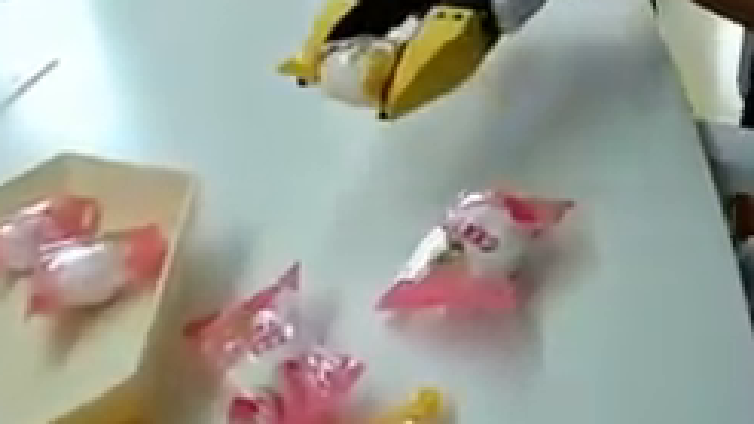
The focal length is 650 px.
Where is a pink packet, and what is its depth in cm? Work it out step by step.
Position in the image: (465, 269)
Edges: (437, 226), (520, 289)
Apparent size = sqrt((520 - 437)**2 + (289 - 226)**2) = 104 px
Actual size ~ 3.7 cm
Depth = focal length * actual size / apparent size = 650 * 3.7 / 104 = 23.1 cm
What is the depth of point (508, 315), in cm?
22.0
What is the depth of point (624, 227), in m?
0.247
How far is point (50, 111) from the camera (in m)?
0.470
